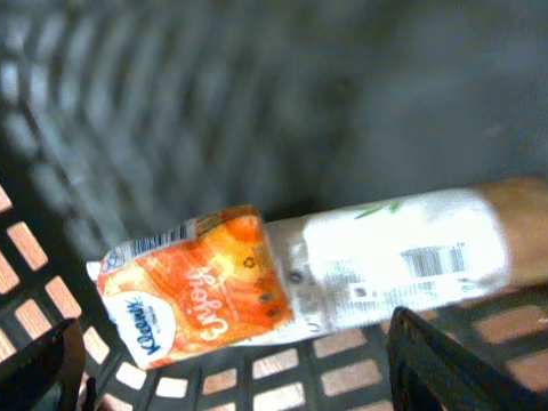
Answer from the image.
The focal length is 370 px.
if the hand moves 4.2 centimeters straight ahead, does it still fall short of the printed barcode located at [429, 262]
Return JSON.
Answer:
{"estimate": true}
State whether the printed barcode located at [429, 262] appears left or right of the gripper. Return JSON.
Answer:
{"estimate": "right"}
